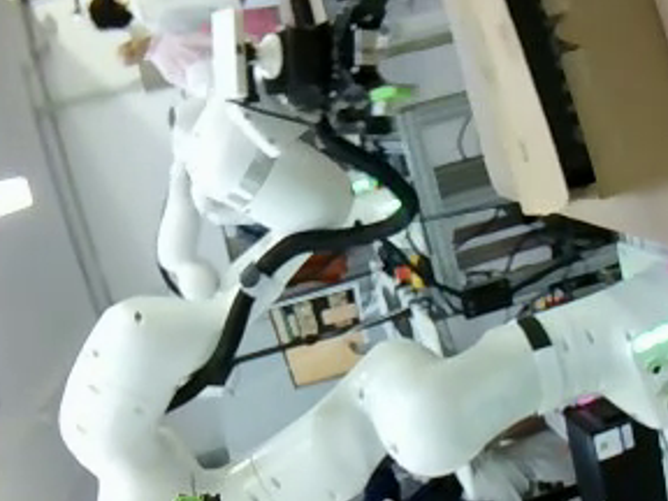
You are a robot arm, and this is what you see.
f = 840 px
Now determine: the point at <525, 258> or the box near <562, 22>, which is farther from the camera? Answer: The point at <525, 258>.
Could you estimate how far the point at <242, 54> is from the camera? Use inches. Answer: 29.6 in.
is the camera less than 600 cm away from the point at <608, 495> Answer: Yep.
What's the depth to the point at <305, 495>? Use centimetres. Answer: 90.4 cm.
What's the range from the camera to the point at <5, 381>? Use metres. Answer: 3.856 m.
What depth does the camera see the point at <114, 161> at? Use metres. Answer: 6.077 m.
